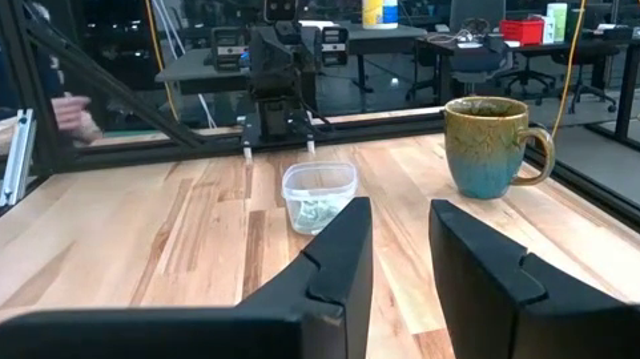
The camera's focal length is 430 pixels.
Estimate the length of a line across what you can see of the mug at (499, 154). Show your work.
Real span ≈ 12.7 cm
Edge pixels: (499, 97), (499, 196)
Apparent span = 196 - 97 = 99 px
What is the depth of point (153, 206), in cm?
55.6
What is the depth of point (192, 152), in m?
0.72
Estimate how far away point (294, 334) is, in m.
0.04
